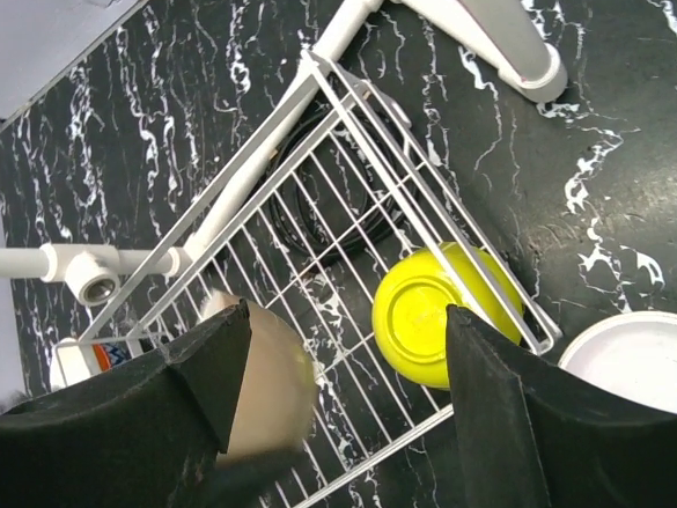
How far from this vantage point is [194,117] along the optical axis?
61.7 centimetres

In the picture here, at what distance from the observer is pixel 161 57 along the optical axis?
65.6 cm

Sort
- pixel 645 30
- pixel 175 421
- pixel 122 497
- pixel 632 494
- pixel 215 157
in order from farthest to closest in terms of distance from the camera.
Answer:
pixel 215 157
pixel 645 30
pixel 175 421
pixel 122 497
pixel 632 494

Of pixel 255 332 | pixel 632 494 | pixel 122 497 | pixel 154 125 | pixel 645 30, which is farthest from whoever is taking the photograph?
pixel 154 125

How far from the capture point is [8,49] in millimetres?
747

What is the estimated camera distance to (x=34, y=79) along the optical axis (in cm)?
80.7

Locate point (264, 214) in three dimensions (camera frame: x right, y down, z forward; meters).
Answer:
(-0.078, -0.042, 0.545)

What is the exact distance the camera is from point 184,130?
0.627 metres

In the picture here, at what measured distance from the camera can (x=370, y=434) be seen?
0.467m

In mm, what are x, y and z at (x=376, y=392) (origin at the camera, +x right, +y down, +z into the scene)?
(36, 130, 465)

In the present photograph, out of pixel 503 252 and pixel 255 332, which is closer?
pixel 255 332

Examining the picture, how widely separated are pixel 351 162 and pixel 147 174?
1.034ft

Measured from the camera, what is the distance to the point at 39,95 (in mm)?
822

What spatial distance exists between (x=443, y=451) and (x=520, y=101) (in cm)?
30.2

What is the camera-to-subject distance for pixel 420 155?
1.313 feet

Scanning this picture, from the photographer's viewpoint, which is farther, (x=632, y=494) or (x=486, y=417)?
(x=486, y=417)

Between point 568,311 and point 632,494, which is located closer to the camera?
point 632,494

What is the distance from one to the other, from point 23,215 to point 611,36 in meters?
0.861

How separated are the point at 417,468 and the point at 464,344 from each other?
0.367 meters

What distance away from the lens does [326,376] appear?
0.497 m

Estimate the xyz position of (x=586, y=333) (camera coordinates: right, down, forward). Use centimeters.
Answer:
(15.6, 5.0, 30.5)

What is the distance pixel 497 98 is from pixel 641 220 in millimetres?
150

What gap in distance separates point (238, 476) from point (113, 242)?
543mm
